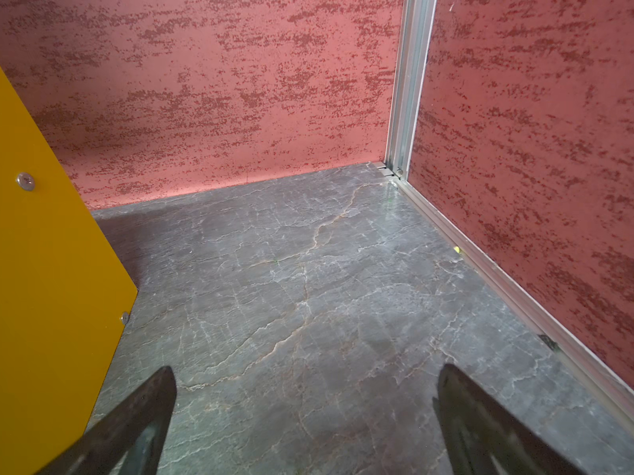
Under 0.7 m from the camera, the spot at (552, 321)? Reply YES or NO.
YES

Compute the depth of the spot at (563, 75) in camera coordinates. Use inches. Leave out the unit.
9.4

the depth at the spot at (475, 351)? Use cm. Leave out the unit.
22.1

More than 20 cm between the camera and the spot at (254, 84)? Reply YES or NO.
YES

